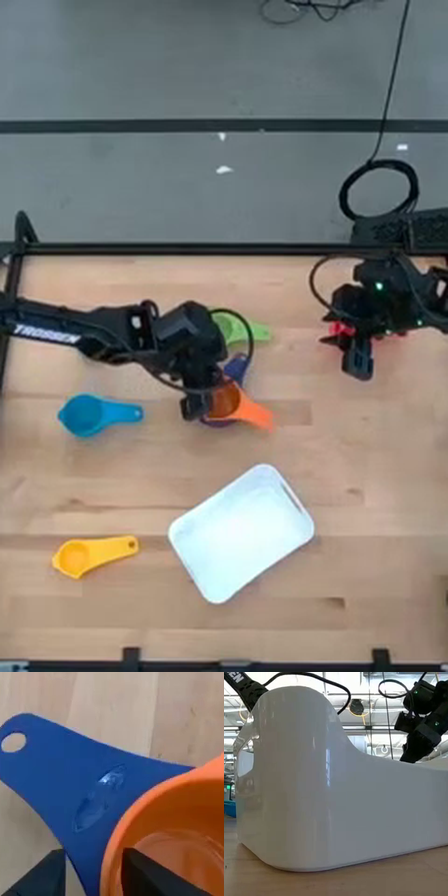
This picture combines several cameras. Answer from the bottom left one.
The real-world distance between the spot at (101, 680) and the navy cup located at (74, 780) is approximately 9.3 cm.
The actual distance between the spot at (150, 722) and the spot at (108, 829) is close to 9.3 cm.
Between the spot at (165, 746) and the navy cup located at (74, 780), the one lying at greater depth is the spot at (165, 746).
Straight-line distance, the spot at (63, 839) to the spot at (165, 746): 9.4 cm.
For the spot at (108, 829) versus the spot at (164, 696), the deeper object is the spot at (164, 696).
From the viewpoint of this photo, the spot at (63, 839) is 10.3 cm away.
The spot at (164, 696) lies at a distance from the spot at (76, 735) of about 8.6 cm.
